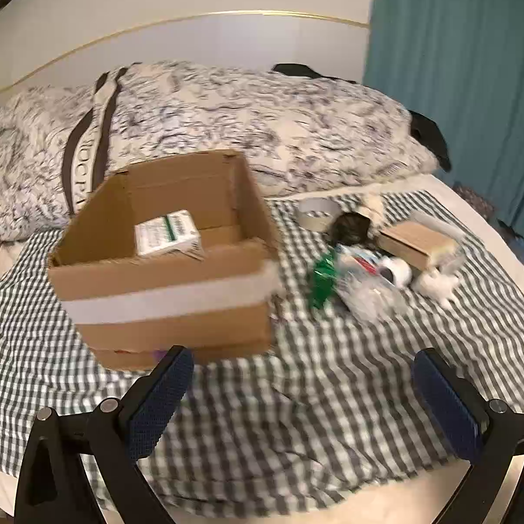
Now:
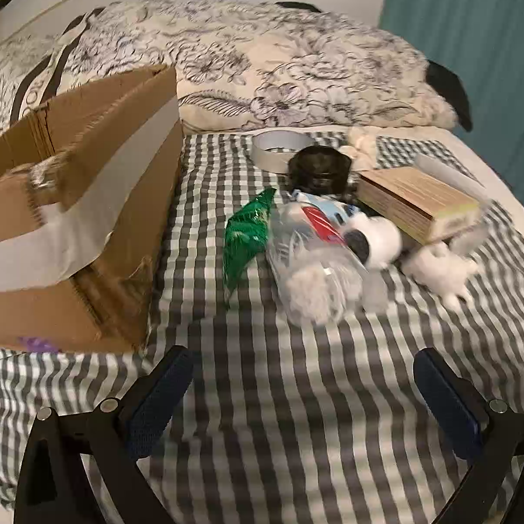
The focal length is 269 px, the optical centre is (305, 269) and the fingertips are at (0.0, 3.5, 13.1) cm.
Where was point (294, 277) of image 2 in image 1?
[355, 297]
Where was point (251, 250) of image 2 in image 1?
[330, 284]
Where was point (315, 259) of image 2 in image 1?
[365, 286]
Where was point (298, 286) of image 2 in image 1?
[359, 302]
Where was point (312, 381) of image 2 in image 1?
[374, 355]
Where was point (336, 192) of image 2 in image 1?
[361, 243]
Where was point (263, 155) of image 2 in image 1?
[306, 218]
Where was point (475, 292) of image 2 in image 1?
[460, 296]
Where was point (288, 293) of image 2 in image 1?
[354, 307]
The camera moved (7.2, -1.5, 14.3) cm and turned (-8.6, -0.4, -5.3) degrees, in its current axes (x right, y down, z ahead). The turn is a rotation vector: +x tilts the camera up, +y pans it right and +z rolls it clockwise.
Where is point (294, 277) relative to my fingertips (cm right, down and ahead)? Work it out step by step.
In image 1: (355, 297)
Lens distortion: small
Corrected for the turn = (355, 297) rotated by (8.6, 0.4, 5.3) degrees = (356, 261)
Disparity in x = 356 − 294 = 62 px
Pixels from centre = 356 − 305 = 51 px
Depth = (focal length × move right − pixels from centre × move ahead) / disparity = (269 × 7.2 − 51 × 14.3) / 62 = (1936.8 − 729.3) / 62 = 1207.5 / 62 = 19.5 cm
Right of the camera = (x − centre x) × depth / focal length = (294 − 305) × 19.5 / 269 = -0.8 cm
Down from the camera = (y − centre y) × depth / focal length = (277 − 269) × 19.5 / 269 = 0.6 cm
From the fingertips = (right, down, depth) − fingertips = (-0.8, 0.6, 19.5) − (0.0, 3.5, 13.1) = (-0.8, -2.9, 6.4) cm
Is that point where the fingertips would close? no
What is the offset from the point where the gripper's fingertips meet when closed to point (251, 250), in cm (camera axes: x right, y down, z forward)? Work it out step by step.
In image 1: (330, 284)
Lens distortion: small
Corrected for the turn = (330, 284) rotated by (8.6, 0.4, 5.3) degrees = (332, 246)
Disparity in x = 332 − 251 = 81 px
Pixels from centre = 332 − 305 = 27 px
Depth = (focal length × move right − pixels from centre × move ahead) / disparity = (269 × 7.2 − 27 × 14.3) / 81 = (1936.8 − 386.1) / 81 = 1550.7 / 81 = 19.1 cm
Right of the camera = (x − centre x) × depth / focal length = (251 − 305) × 19.1 / 269 = -3.8 cm
Down from the camera = (y − centre y) × depth / focal length = (250 − 269) × 19.1 / 269 = -1.3 cm
From the fingertips = (right, down, depth) − fingertips = (-3.8, -1.3, 19.1) − (0.0, 3.5, 13.1) = (-3.8, -4.8, 6.0) cm
Is that point where the fingertips would close? no
